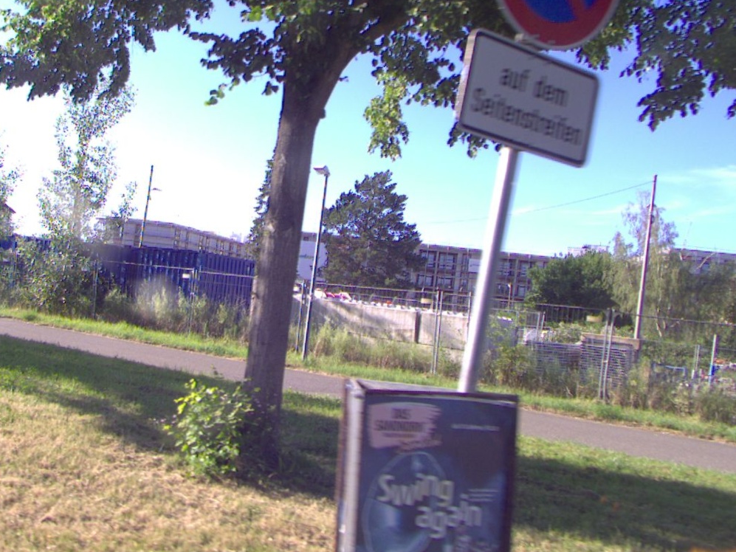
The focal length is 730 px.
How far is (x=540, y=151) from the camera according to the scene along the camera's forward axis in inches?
101

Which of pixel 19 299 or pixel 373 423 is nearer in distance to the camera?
pixel 373 423

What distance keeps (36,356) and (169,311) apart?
803cm

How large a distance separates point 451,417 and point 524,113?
10153 millimetres

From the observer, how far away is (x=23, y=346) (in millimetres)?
13091

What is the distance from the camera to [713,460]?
11437mm

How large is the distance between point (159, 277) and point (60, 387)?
1221cm

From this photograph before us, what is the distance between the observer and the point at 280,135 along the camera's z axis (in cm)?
687

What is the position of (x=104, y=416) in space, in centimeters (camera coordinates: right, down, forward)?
(-298, 153, 784)

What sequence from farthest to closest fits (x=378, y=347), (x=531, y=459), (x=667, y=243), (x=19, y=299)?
(x=667, y=243) → (x=19, y=299) → (x=378, y=347) → (x=531, y=459)

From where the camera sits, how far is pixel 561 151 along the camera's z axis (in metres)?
2.63

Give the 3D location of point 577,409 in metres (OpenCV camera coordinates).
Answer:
(3.85, 2.43, 14.55)

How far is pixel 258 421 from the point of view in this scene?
21.7 ft

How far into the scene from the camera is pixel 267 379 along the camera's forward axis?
671cm

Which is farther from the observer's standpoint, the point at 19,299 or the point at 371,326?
the point at 19,299

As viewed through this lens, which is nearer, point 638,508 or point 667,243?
point 638,508

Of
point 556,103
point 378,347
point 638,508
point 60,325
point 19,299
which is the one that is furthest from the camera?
point 19,299

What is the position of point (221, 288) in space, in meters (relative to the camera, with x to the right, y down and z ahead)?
(-4.50, 0.36, 21.95)

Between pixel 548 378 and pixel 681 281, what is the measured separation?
47.3 m

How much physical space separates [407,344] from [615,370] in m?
5.03

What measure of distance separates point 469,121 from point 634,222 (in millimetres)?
62480

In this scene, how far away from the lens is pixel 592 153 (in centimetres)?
272

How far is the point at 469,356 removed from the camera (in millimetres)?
18453
